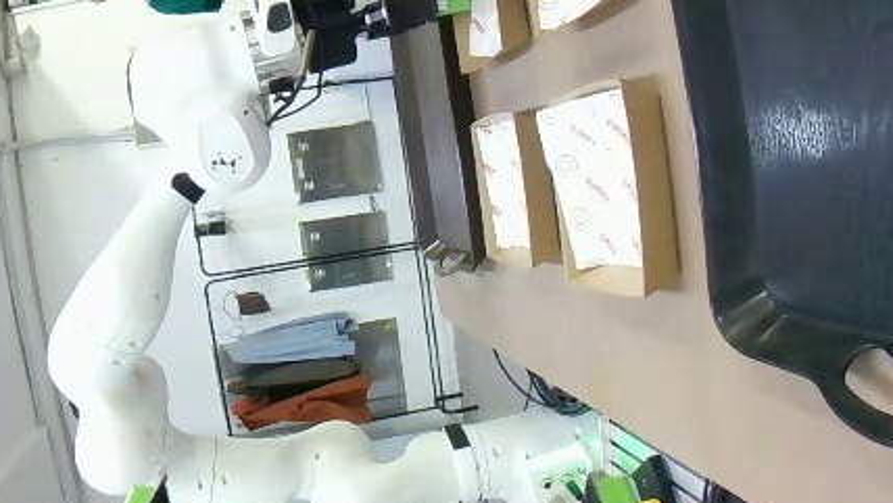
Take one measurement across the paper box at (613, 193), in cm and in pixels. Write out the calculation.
Physical span ≈ 14.4 cm
Endpoints: (594, 88), (632, 295)
Span in the image = √((632 − 594)² + (295 − 88)²) = 210 px
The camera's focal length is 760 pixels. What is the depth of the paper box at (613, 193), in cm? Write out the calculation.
Distance = focal length × physical span ÷ span in the image = 760 × 14.4 ÷ 210 = 52.1 cm
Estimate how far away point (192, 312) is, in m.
4.358
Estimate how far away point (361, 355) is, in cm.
443.3
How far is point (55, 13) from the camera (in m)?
4.167
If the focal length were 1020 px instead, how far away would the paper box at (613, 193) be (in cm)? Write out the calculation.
Distance = focal length × physical span ÷ span in the image = 1020 × 14.4 ÷ 210 = 69.9 cm
